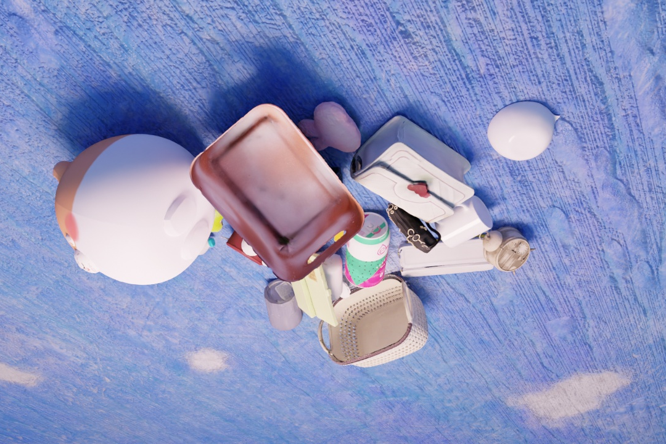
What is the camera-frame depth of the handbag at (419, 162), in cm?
103.6
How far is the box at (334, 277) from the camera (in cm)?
129.0
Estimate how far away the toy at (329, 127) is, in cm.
99.3
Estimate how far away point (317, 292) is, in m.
1.219
